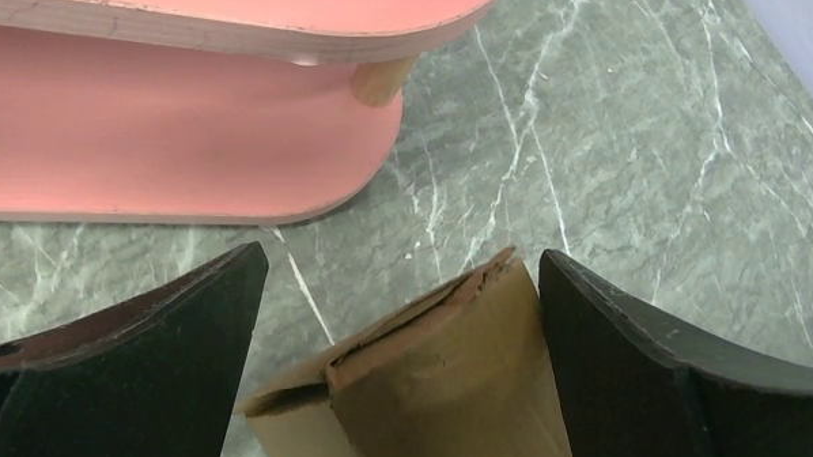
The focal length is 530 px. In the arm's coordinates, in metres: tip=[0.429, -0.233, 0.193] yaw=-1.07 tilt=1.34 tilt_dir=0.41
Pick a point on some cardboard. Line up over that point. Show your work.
Cardboard: at (426, 418)
Going straight down, the gripper lands at: (300, 354)
Gap right in the image ≈ 0.003 m
Gap up in the image ≈ -0.042 m
Image right, in the arm's axes = (cos(yaw), sin(yaw)) = (cos(-1.07), sin(-1.07)) = (0.480, -0.877)
Image up, in the arm's axes = (-sin(yaw), cos(yaw)) = (0.877, 0.480)
Move = gap right × image right + gap up × image up = 0.003 × (0.480, -0.877) + (-0.042) × (0.877, 0.480) = (-0.035, -0.023) m
New position = tip + move = (0.429, -0.233) + (-0.035, -0.023) = (0.394, -0.256) m
Distance to move = √((-0.035)² + (-0.023)²) = 0.042 m
Lined up already (within 0.02 m)? 0.042 ≥ 0.02, so no
